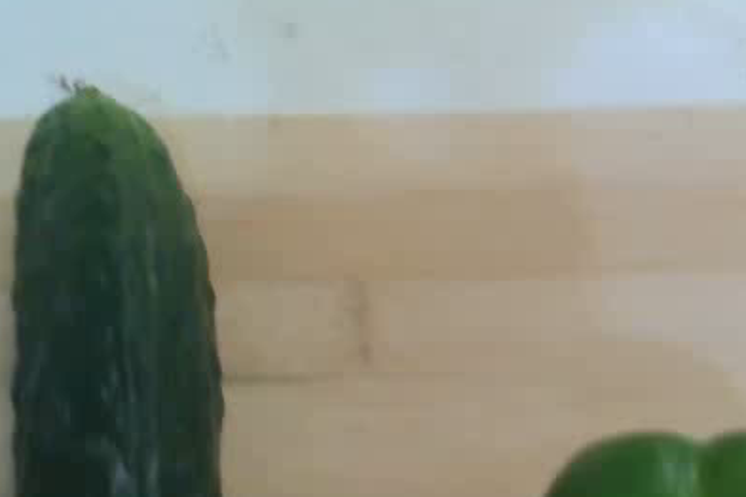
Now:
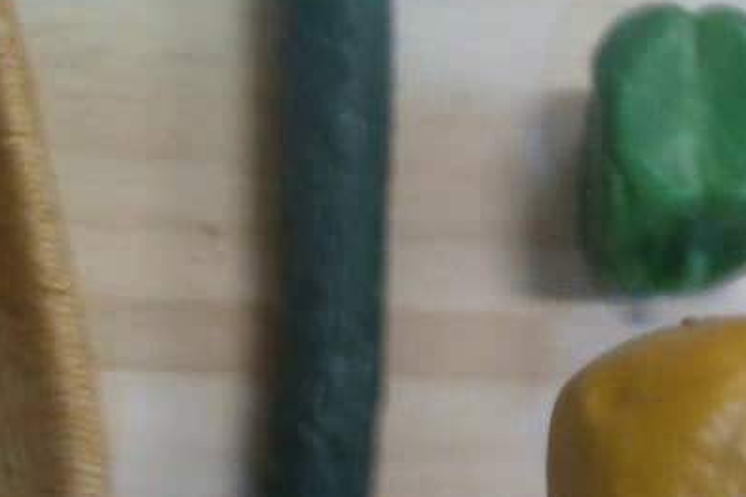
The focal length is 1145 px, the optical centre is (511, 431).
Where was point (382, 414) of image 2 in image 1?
out of view
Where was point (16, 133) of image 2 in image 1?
out of view
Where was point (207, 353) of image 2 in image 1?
out of view
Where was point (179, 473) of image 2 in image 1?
out of view
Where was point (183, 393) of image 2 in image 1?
out of view
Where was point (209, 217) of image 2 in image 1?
out of view
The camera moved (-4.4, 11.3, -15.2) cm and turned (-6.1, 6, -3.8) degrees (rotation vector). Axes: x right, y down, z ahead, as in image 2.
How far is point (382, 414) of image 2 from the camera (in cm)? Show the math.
In image 1: out of view, so can't triangulate
Depth ≈ 36.8 cm
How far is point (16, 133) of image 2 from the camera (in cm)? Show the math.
In image 1: out of view, so can't triangulate
Depth ≈ 30.0 cm
